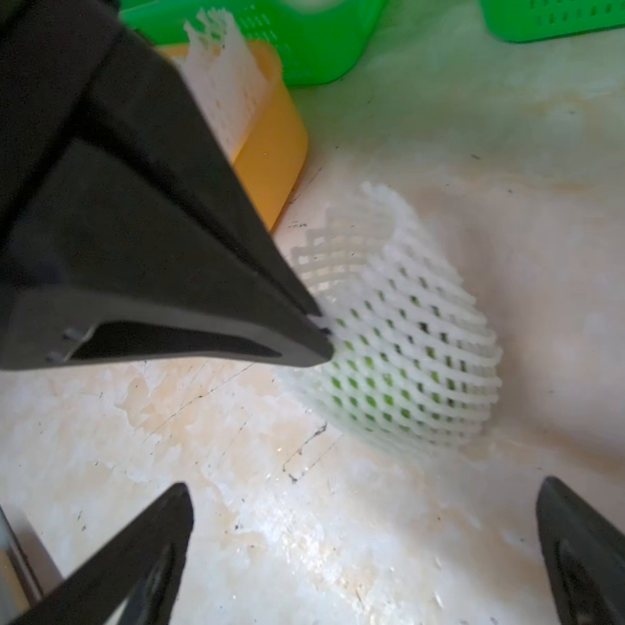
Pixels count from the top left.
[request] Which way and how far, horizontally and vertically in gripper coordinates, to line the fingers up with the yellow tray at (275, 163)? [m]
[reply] left 0.059m, up 0.062m
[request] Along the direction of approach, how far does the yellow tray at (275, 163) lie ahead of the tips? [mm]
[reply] roughly 195mm
